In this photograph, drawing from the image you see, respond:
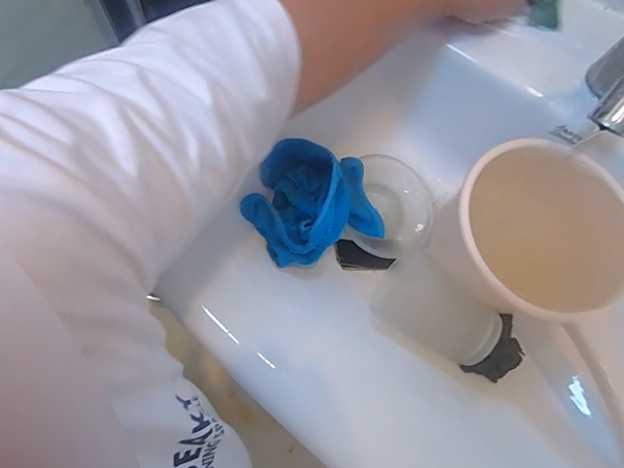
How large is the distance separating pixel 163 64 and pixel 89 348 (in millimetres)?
132

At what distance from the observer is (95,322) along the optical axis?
14.1 centimetres

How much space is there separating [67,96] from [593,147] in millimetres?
395

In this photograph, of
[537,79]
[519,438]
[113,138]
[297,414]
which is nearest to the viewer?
[113,138]

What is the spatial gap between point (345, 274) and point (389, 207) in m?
0.086

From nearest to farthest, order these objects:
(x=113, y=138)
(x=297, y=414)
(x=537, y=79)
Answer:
(x=113, y=138), (x=297, y=414), (x=537, y=79)

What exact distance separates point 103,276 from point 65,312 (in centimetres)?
1.7

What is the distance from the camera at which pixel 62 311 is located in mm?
129

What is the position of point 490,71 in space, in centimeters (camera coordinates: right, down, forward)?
(15.8, -14.6, 38.7)

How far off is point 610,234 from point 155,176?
0.364 m

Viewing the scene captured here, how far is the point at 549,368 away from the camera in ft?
1.321

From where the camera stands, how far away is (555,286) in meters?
0.386

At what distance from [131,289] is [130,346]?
0.024 meters

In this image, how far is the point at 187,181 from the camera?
0.182 meters

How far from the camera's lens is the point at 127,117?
166 millimetres

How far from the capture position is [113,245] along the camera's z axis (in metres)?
0.146

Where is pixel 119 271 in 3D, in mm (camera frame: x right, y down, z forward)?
(-72, 14, 149)

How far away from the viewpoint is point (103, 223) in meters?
0.142

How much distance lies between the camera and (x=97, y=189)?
143mm

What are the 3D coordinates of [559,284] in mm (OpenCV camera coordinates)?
(213, 44, 384)

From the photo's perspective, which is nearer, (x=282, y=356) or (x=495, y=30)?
(x=282, y=356)

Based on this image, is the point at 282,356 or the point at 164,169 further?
the point at 282,356
